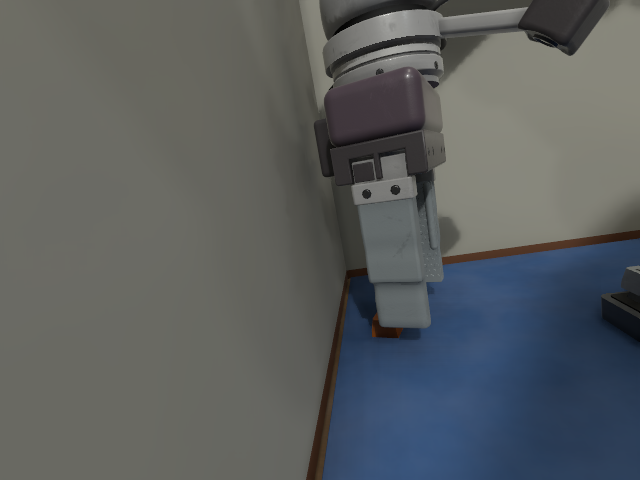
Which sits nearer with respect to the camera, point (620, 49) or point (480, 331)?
point (480, 331)

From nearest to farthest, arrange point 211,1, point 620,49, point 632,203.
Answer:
1. point 211,1
2. point 620,49
3. point 632,203

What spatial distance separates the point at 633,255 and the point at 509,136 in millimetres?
146

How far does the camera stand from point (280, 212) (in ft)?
0.50

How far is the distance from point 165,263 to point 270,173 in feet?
0.29

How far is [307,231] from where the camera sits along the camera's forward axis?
8.10 inches

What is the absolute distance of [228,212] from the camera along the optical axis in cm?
9.8

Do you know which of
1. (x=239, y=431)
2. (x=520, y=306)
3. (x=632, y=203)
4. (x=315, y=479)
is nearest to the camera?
(x=239, y=431)

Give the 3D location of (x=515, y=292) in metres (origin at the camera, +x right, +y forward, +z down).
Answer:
(0.145, 0.255, 0.039)

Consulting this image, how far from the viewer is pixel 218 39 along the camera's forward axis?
0.11 m

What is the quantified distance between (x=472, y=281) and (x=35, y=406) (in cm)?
29.9

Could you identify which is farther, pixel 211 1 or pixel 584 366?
pixel 584 366

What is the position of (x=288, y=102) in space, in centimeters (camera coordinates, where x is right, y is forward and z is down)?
(-1.9, 20.9, -8.3)

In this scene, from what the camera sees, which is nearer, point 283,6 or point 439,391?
point 439,391

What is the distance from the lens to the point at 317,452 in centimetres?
15.3

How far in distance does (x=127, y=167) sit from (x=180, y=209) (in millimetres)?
16

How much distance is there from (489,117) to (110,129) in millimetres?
360

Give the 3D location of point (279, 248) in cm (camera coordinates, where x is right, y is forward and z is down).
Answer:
(-1.7, 14.3, 0.4)

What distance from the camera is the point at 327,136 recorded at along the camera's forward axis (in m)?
0.21

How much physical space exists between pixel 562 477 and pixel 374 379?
3.41 inches

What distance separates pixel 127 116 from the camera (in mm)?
62

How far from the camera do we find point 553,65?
1.056 ft

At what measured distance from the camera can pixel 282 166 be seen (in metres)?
0.17
